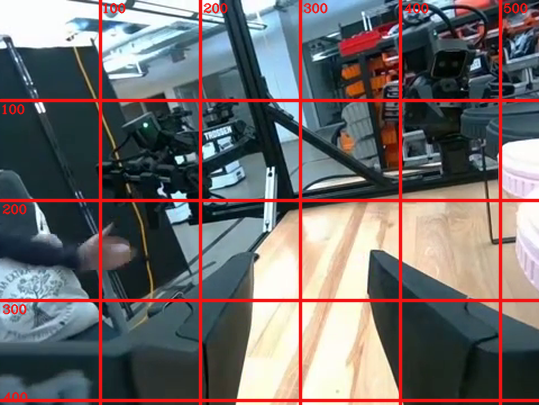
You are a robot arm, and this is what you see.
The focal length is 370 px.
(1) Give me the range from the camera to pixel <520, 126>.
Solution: 0.27 m
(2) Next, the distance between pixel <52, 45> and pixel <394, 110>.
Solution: 2.49 m
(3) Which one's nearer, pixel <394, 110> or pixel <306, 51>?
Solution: pixel <394, 110>
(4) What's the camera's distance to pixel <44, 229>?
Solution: 1.24 m
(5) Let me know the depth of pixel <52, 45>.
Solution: 2.29 m
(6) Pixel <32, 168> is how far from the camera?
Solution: 2.08 m
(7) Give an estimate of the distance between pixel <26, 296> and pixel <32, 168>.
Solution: 1.25 m
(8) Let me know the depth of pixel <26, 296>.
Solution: 1.11 m
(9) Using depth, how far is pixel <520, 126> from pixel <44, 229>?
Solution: 1.37 m
